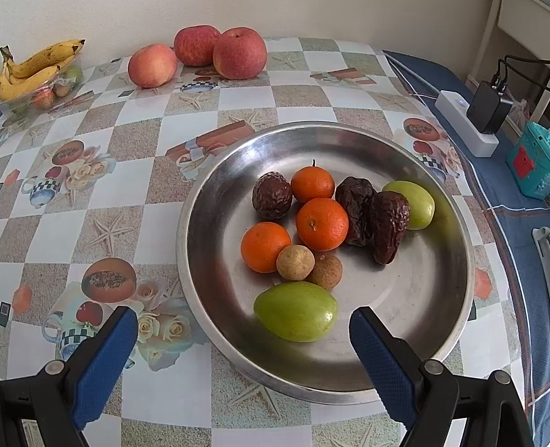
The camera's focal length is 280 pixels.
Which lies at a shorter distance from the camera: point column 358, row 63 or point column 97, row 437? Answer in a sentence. Between point column 97, row 437 and point column 358, row 63, the nearer to the camera turns out to be point column 97, row 437.
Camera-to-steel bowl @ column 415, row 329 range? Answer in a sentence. The camera is separated from the steel bowl @ column 415, row 329 by 18.2cm.
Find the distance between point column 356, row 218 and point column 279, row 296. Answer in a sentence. Point column 356, row 218 and point column 279, row 296 sit about 8.7cm from each other.
